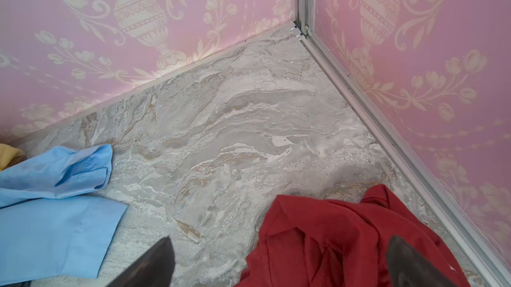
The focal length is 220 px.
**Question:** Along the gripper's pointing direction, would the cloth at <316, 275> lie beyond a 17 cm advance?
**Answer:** no

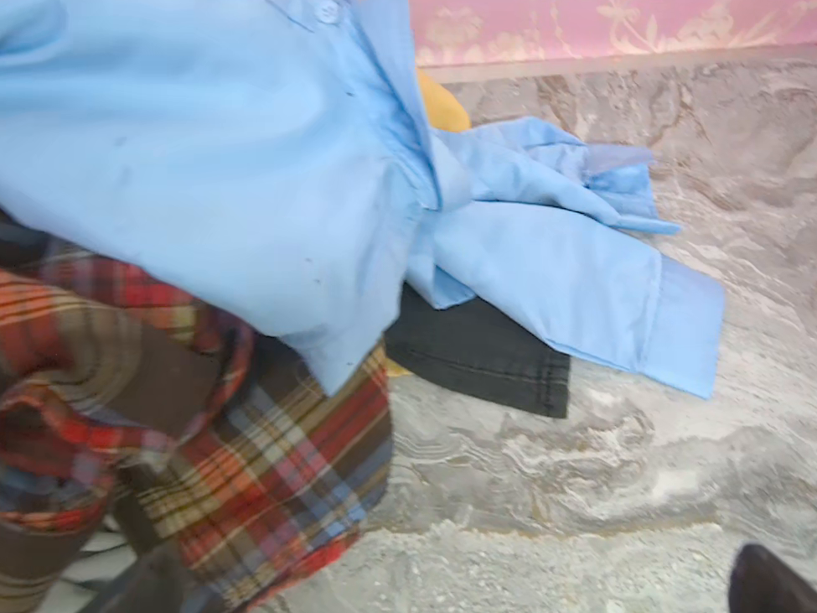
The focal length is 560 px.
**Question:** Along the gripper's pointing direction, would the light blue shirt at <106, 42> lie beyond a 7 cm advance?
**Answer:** yes

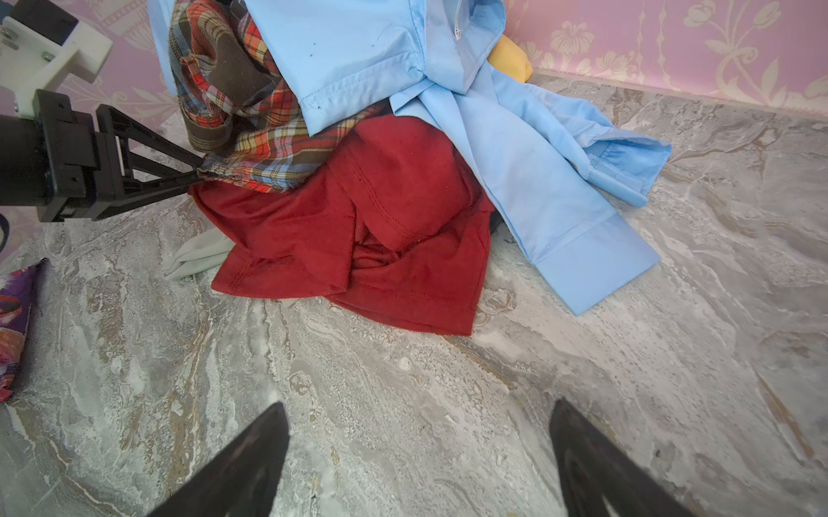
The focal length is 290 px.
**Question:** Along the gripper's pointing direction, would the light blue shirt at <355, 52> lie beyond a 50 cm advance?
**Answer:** no

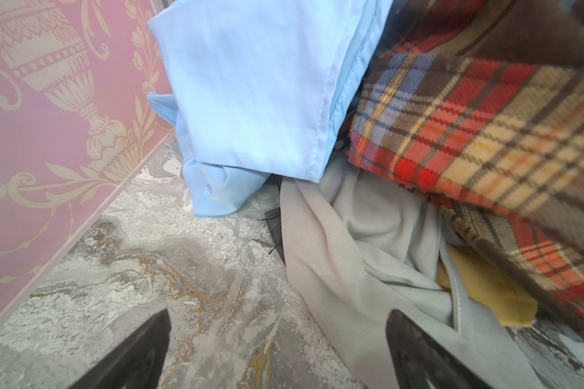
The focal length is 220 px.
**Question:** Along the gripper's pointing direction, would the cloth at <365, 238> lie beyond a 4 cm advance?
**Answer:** yes

